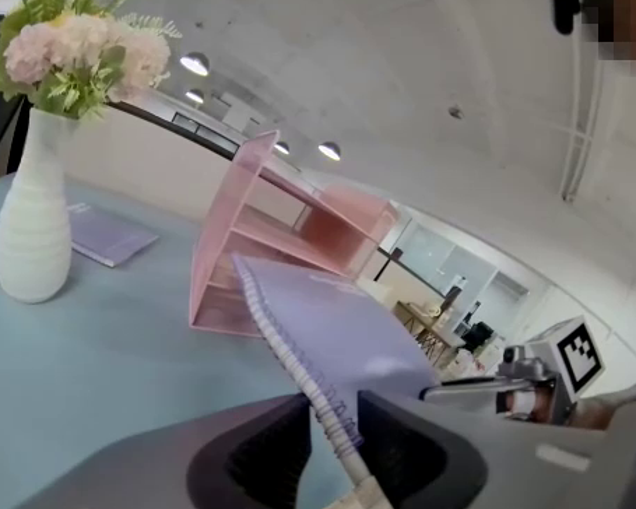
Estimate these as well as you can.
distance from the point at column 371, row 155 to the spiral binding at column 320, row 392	533 centimetres.
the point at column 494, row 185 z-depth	288 centimetres.
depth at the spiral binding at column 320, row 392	8 centimetres.
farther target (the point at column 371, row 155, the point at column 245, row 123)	The point at column 245, row 123.
